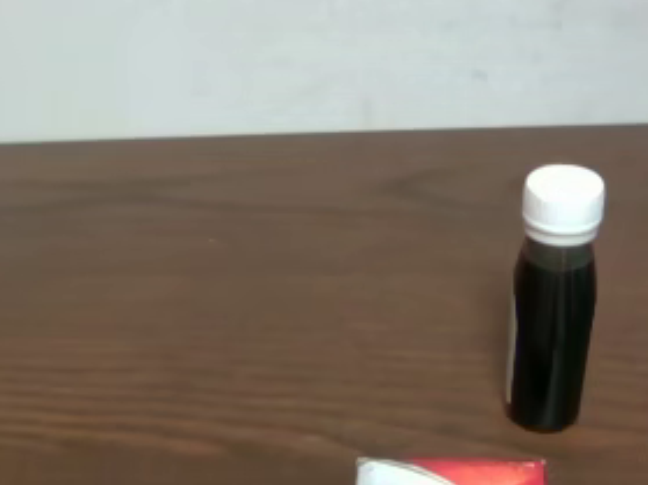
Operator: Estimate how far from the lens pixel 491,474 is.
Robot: 10.3 in
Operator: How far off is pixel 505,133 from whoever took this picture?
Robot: 23.4 in
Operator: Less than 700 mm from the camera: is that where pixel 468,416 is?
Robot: yes
